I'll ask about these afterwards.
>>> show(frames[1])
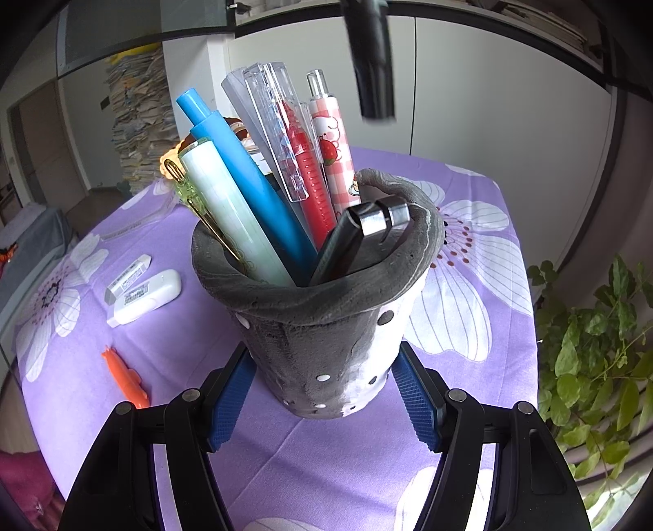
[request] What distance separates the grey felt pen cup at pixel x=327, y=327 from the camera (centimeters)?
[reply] Around 5.1 cm.
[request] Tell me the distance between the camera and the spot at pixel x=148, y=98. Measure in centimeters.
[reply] Around 68.3 cm.
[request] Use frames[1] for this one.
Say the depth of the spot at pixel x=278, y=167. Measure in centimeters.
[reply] Around 6.9 cm.
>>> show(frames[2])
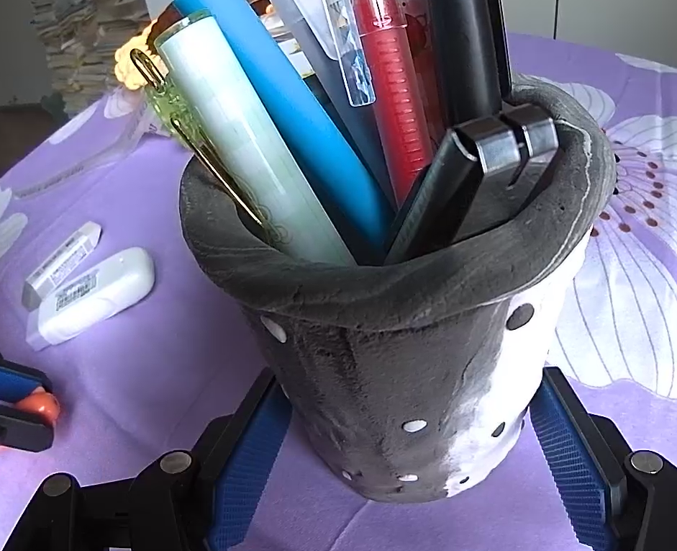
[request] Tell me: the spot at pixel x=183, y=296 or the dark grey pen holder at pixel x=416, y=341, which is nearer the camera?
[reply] The dark grey pen holder at pixel x=416, y=341.
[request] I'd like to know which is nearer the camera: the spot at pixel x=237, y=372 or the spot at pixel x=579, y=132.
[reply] The spot at pixel x=579, y=132.
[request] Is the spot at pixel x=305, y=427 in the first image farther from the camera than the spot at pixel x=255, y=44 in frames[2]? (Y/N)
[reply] Y.
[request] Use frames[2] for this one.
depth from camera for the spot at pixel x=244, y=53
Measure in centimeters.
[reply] Around 6.4 cm.
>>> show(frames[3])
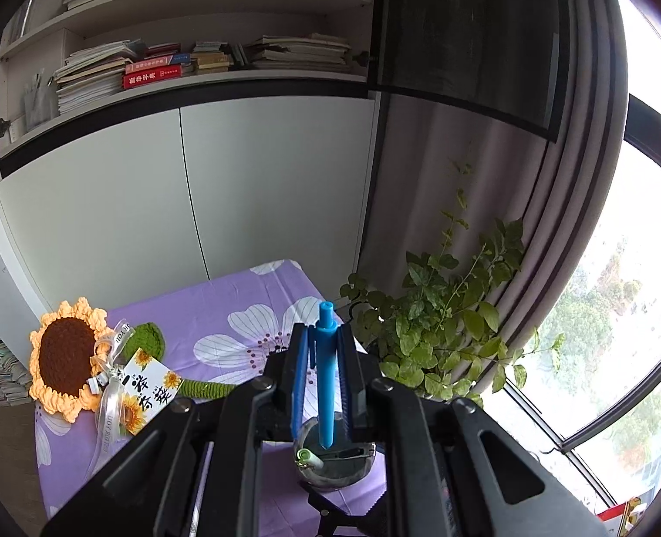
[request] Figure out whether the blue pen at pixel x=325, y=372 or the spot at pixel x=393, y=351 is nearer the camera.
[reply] The blue pen at pixel x=325, y=372.
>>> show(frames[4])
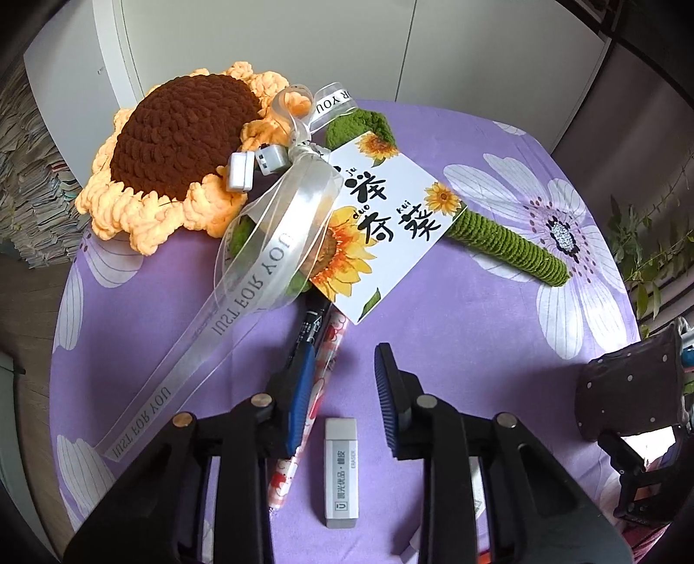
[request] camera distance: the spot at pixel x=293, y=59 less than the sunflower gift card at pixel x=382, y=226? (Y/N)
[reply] N.
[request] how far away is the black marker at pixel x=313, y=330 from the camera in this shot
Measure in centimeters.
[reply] Around 13.7 cm.
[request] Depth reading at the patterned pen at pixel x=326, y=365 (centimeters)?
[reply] Around 12.8 cm.
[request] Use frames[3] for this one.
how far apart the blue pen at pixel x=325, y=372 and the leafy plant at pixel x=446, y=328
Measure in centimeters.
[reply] Around 54.5 cm.
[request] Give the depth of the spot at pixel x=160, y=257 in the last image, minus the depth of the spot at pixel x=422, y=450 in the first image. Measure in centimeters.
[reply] 5.8 cm.
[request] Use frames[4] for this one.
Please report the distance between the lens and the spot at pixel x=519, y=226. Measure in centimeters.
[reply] Around 19.6 cm.
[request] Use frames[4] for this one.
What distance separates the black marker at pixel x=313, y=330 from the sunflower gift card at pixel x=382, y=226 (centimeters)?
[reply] Around 6.8 cm.
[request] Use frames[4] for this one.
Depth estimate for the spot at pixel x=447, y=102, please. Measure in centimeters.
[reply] Around 45.1 cm.
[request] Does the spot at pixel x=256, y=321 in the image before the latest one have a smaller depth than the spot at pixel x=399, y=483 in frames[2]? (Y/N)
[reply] N.
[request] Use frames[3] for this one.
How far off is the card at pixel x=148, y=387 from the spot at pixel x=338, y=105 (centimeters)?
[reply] Around 71.4 cm.
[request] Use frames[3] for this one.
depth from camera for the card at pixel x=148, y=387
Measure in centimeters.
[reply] Around 25.8 cm.
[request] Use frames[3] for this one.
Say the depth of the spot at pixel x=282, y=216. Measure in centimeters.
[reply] Around 72.1 cm.
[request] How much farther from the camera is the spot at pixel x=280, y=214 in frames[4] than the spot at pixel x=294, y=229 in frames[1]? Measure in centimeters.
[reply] 3.0 cm.
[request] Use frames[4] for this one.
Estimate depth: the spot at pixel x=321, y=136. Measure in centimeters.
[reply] Around 17.1 cm.
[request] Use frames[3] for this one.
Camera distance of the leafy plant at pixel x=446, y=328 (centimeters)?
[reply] Around 58.3 cm.
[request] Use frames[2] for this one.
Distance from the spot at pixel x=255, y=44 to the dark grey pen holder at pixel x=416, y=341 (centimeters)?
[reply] Around 5.2 cm.
